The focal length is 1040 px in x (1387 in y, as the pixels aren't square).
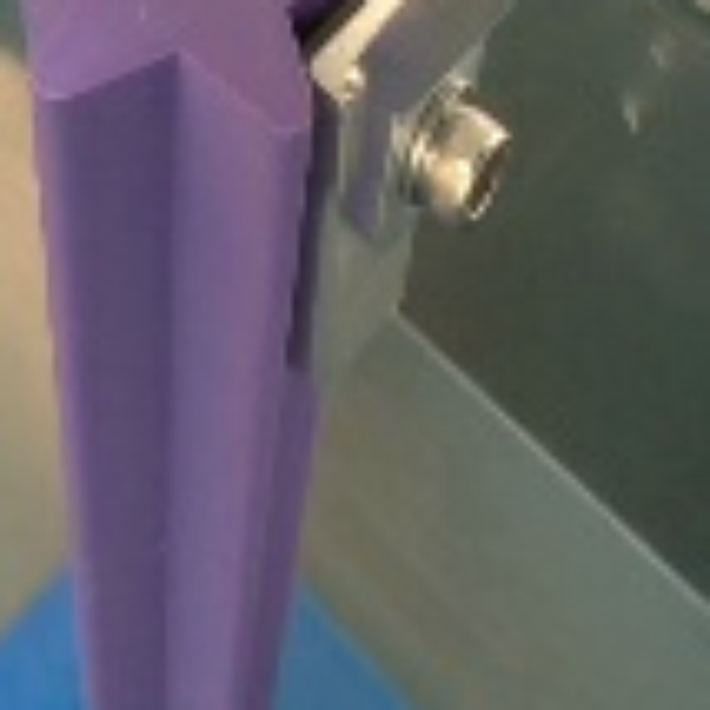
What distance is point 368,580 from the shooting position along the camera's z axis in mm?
422

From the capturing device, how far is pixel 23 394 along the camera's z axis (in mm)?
436

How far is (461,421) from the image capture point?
0.465 m

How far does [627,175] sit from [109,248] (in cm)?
30.0

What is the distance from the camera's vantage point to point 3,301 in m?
0.457

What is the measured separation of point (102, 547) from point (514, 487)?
32.0 cm

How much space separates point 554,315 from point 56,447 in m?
0.210

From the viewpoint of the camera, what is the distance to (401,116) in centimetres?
11.1

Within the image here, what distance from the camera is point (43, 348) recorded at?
0.448m

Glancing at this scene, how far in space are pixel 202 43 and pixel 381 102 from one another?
0.020 meters

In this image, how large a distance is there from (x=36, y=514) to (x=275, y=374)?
308mm

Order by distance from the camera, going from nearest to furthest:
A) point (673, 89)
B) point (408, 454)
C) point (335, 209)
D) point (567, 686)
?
point (335, 209) → point (673, 89) → point (567, 686) → point (408, 454)

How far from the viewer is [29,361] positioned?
44.4 centimetres

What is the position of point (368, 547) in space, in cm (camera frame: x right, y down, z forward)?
(0.5, 6.0, 42.9)

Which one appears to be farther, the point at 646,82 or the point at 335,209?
the point at 646,82

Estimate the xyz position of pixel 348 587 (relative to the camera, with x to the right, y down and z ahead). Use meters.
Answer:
(-0.003, 0.070, 0.419)

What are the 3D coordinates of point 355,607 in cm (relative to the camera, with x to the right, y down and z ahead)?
(-0.1, 7.6, 41.5)

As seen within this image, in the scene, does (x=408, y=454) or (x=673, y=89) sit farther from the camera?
(x=408, y=454)

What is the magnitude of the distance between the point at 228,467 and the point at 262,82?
4.5 cm

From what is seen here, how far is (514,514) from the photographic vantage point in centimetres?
44.8

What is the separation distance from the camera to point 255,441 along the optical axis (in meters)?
0.136

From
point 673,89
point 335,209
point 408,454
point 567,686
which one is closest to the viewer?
point 335,209
